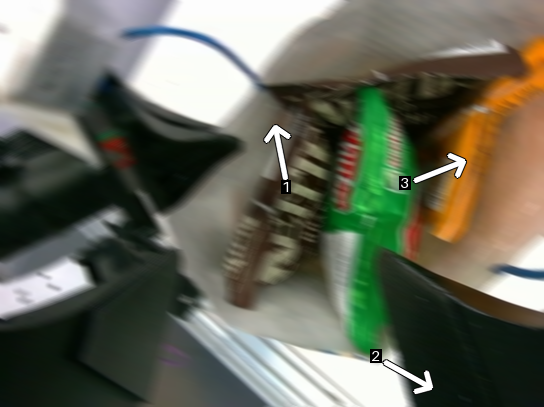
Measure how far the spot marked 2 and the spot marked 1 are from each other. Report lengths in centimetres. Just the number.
22.2
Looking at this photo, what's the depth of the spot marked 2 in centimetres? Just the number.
9.5
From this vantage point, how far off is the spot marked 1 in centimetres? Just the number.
27.7
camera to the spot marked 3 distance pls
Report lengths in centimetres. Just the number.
21.0
